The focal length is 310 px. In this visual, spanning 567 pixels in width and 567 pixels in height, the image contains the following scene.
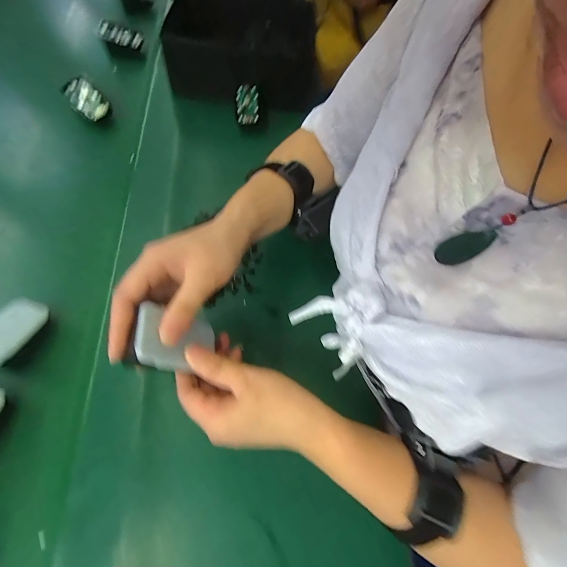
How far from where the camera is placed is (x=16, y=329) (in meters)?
0.303

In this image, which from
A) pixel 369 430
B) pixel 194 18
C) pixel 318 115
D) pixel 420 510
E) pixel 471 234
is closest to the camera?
pixel 471 234

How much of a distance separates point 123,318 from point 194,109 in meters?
0.411

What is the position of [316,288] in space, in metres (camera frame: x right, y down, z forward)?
(0.041, 0.007, 0.382)

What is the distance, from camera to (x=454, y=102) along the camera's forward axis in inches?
7.09

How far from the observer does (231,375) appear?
228 millimetres

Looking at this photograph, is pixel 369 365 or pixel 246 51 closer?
pixel 369 365

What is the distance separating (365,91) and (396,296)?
188 mm

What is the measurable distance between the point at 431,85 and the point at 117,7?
1.806m

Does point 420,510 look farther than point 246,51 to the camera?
No

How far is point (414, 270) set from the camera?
0.197 m

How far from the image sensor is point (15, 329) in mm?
303

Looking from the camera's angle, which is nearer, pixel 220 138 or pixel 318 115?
pixel 318 115

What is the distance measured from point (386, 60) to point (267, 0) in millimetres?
497

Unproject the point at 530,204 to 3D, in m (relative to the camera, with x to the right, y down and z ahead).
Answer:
(0.118, -0.038, 0.148)

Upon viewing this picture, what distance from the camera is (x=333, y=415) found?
0.227 meters

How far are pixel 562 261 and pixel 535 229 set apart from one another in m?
0.019

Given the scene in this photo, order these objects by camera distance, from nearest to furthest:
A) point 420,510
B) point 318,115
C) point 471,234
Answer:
point 471,234 → point 420,510 → point 318,115

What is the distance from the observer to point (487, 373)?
0.163 meters

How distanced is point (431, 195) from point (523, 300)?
0.080 m

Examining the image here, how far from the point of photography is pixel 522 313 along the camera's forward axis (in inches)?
6.02

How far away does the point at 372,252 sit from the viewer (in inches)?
8.62

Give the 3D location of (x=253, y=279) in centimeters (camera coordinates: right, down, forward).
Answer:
(-3.6, -0.5, 37.5)
